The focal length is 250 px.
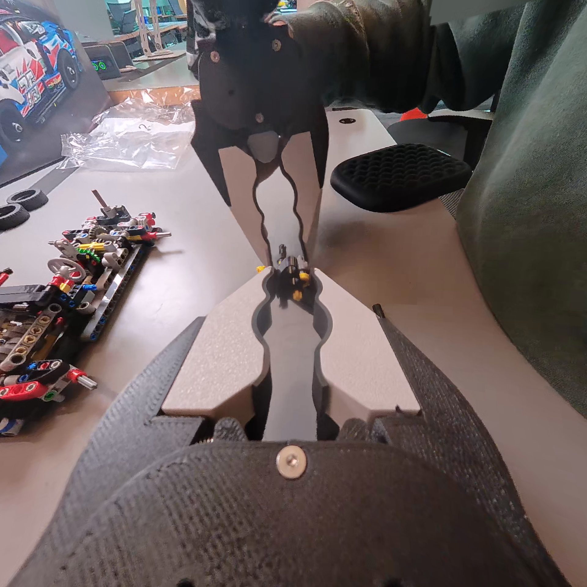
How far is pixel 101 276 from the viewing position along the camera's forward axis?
0.781 feet

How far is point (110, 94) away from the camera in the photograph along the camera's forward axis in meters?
0.530

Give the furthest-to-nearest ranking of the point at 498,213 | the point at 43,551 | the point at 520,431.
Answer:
the point at 498,213 > the point at 520,431 > the point at 43,551

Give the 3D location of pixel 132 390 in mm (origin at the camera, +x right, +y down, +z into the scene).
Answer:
(-44, 27, 68)

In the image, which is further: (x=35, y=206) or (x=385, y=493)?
(x=35, y=206)

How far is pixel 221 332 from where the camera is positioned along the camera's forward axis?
0.289 ft

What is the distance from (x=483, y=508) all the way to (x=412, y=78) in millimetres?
374

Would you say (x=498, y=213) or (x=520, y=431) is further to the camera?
(x=498, y=213)

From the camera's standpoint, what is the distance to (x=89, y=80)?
0.478 metres

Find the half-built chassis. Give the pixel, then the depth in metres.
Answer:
(73, 286), 0.211 metres

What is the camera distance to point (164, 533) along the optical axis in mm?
41

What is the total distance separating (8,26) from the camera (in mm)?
376

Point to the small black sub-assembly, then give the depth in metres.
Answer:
[290,279], 0.140 metres

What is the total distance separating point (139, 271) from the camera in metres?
0.257

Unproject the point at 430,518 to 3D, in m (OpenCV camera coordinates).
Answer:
(0.024, 0.039, 0.043)

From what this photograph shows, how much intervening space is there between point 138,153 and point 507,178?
52.3cm

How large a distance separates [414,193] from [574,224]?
0.168 metres

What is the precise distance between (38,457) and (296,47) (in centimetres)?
30.7

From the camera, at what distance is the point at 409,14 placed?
0.240m
